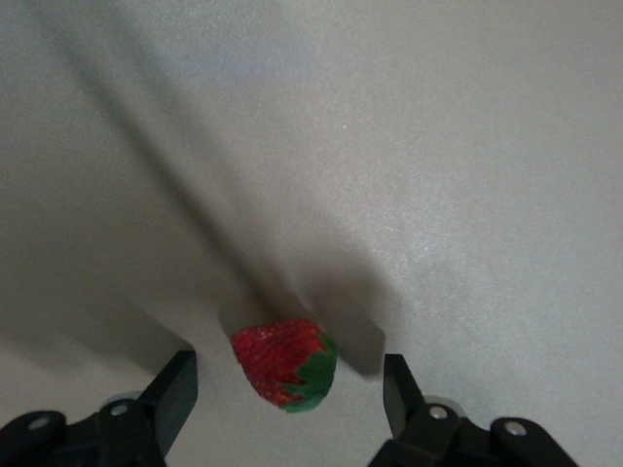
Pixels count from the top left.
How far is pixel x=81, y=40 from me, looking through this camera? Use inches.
4.5 in
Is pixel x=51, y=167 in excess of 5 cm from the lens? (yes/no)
yes
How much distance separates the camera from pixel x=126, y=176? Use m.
0.126 m
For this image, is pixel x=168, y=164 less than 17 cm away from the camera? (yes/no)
yes
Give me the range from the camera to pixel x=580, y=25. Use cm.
12.6 cm
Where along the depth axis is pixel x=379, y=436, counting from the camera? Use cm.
16.3 cm
